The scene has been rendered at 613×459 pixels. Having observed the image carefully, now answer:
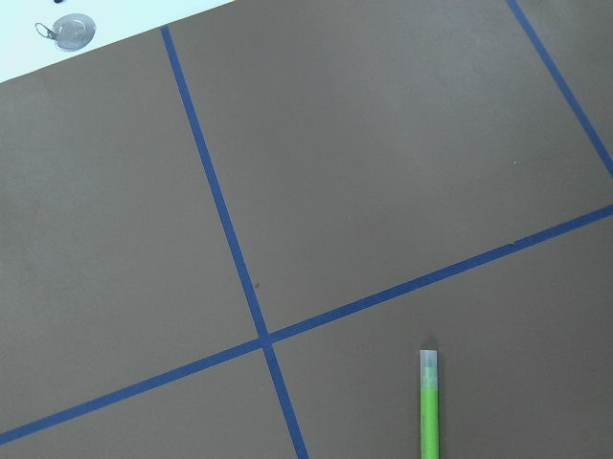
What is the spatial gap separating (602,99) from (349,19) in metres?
0.301

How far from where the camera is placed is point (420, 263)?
1.495 ft

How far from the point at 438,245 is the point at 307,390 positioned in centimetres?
19.7

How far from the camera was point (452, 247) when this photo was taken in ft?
1.502

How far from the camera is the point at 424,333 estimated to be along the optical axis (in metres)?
0.438

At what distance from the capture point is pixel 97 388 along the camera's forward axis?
1.454 ft

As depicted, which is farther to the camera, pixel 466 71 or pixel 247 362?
pixel 466 71

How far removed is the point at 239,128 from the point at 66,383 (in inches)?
12.74

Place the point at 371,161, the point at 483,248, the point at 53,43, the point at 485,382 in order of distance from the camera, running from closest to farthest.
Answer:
the point at 485,382 → the point at 483,248 → the point at 371,161 → the point at 53,43

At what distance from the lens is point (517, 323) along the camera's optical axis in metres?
0.435

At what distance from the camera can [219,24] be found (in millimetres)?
545

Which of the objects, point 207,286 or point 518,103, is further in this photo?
point 518,103

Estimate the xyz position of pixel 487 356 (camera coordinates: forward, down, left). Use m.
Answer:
(0.429, 0.121, -0.174)

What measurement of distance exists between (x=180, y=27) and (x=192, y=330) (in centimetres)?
36.8

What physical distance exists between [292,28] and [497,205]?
31.6 cm

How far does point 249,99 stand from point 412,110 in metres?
0.186

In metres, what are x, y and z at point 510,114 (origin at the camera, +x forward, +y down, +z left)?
(0.492, -0.130, -0.226)

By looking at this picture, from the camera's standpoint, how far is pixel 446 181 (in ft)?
1.563

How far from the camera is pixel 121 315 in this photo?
46.1 cm

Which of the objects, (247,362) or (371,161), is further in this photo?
(371,161)

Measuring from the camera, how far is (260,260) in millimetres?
466

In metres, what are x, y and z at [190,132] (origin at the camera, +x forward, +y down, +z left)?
(0.510, -0.114, 0.133)

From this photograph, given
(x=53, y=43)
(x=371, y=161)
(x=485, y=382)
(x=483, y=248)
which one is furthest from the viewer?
(x=53, y=43)
